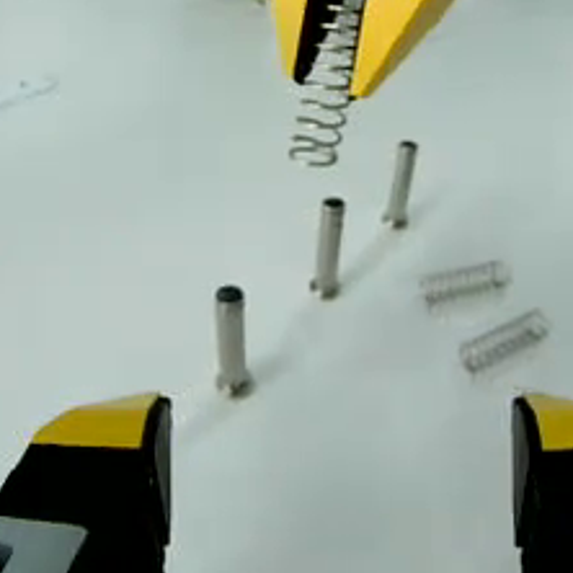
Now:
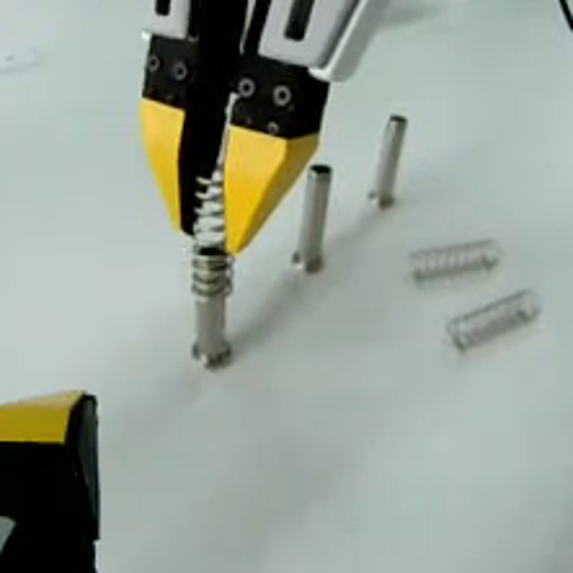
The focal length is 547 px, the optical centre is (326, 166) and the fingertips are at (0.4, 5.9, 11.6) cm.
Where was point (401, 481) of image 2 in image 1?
[413, 503]
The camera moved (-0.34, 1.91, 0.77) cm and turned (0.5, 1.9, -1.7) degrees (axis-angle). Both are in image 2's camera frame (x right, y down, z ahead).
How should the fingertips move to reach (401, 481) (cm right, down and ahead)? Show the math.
Same point in image 1: (413, 503)
Lens distortion: too large to triangulate
Estimated depth: about 18.1 cm
Right of the camera: about 2.8 cm
Down from the camera: about 11.9 cm
Offset = (right, down, depth) - fingertips = (2.8, 11.9, 18.1) - (0.4, 5.9, 11.6) = (2.4, 6.0, 6.5) cm
Would closing now pinch that exact spot? no
